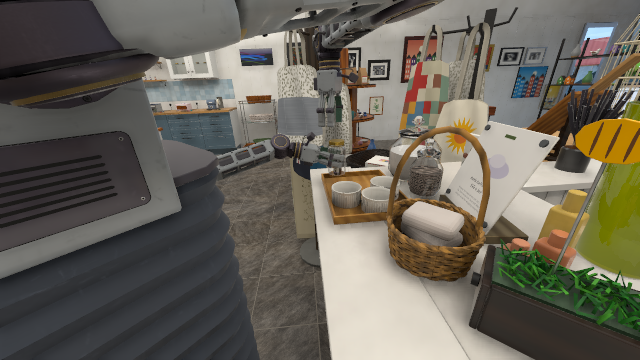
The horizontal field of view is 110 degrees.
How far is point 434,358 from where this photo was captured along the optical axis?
1.149 feet

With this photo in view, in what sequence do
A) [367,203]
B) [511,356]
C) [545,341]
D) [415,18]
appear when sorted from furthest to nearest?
[415,18] > [367,203] > [511,356] > [545,341]

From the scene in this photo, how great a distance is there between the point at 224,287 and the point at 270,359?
3.545 feet

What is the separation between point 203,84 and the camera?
15.504 feet

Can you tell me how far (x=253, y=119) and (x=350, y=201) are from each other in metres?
4.405

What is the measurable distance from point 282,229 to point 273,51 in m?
3.938

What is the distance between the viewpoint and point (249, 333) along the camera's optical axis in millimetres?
502

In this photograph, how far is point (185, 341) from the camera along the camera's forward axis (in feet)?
1.155

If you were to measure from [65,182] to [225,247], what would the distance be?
9.07 inches

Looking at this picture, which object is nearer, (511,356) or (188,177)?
(188,177)

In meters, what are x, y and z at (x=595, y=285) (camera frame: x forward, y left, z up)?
(0.315, -0.382, -0.146)

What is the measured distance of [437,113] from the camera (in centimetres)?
145.4

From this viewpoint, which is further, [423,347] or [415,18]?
[415,18]

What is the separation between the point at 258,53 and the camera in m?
4.574

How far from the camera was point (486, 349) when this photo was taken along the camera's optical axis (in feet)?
1.179

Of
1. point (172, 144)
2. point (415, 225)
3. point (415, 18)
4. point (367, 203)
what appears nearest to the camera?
point (172, 144)

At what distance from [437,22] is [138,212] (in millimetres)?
6046

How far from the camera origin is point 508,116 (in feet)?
18.125

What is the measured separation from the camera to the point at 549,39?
4.931 m

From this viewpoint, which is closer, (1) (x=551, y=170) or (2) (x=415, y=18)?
(1) (x=551, y=170)

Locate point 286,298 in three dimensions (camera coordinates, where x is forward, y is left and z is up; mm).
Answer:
(1502, 222, -784)

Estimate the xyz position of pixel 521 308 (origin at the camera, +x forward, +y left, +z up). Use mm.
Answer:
(330, -293, -187)

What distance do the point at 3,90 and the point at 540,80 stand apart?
7.661m
